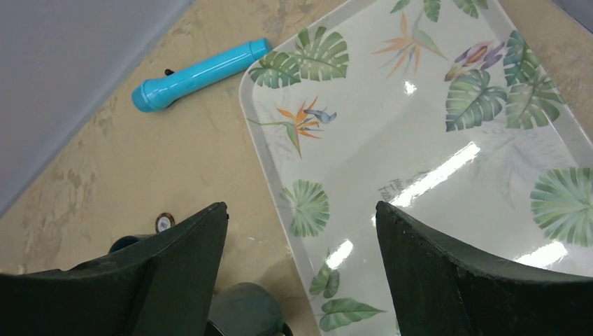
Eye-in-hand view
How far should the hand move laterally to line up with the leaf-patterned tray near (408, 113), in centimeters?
The off-center distance of the leaf-patterned tray near (408, 113) from the gripper centerline is 11.8 centimeters to the right.

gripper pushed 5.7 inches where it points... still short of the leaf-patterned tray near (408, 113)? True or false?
True.

